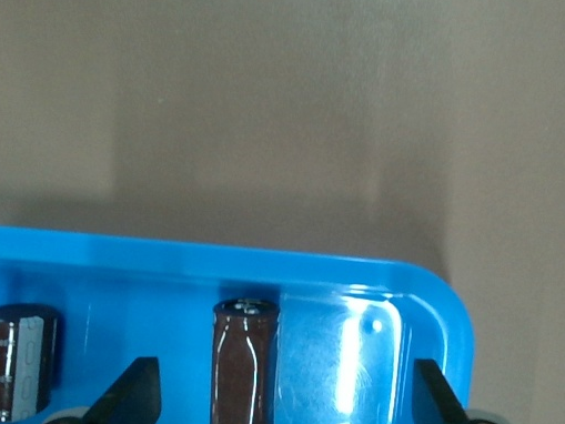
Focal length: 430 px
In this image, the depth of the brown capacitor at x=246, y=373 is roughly seven inches.
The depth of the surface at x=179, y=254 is seven inches.
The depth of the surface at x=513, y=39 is eight inches.
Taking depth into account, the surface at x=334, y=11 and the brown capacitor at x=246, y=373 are seven inches apart.
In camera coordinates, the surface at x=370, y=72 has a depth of eight inches.
